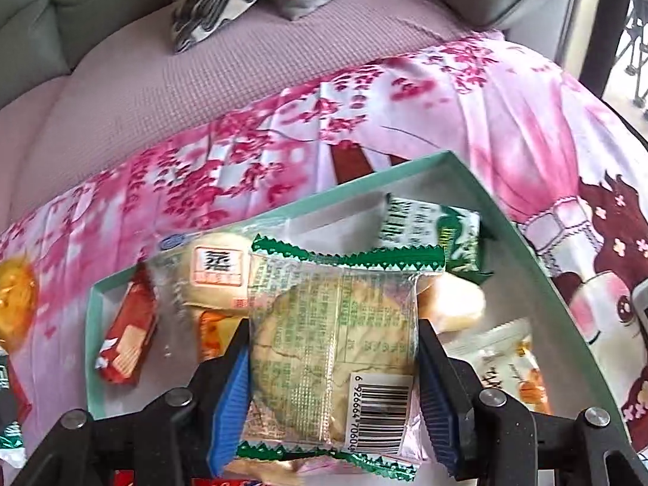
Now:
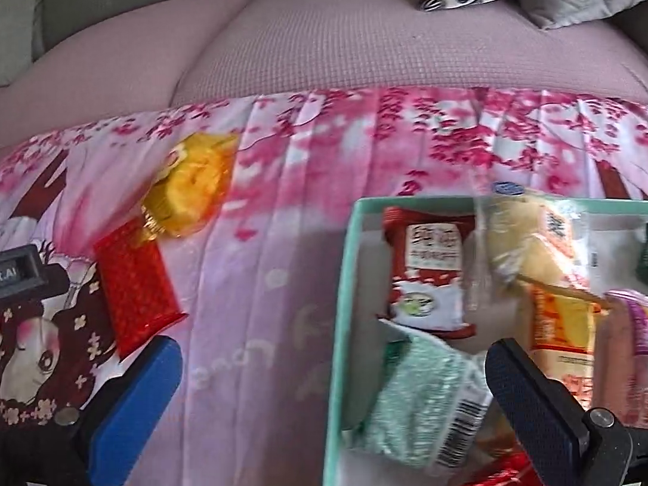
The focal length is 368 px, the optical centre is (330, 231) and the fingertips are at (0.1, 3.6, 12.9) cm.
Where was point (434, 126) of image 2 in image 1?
[170, 180]
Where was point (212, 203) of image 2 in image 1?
[28, 313]
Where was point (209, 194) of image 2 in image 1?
[22, 308]
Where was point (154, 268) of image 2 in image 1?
[9, 376]
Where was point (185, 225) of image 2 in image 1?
[15, 338]
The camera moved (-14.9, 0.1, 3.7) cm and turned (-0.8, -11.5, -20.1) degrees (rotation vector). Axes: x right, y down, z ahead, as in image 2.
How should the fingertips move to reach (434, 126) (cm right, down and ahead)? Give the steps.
In image 1: (170, 180)
Lens distortion: too large to triangulate
Depth: about 30.2 cm
Right of the camera: about 9.0 cm
Down from the camera: about -9.1 cm
Offset = (right, down, depth) - fingertips = (9.0, -9.1, 30.2) - (0.1, 3.6, 12.9) = (8.9, -12.7, 17.3) cm
Would closing now pinch that exact spot? no
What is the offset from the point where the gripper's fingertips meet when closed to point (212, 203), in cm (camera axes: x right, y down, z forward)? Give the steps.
In image 1: (28, 313)
Lens distortion: too large to triangulate
Depth: about 26.5 cm
Right of the camera: about -8.9 cm
Down from the camera: about -2.1 cm
Offset = (right, down, depth) - fingertips = (-8.9, -2.1, 26.5) - (0.1, 3.6, 12.9) = (-9.0, -5.7, 13.6) cm
Would closing now pinch that exact spot? no
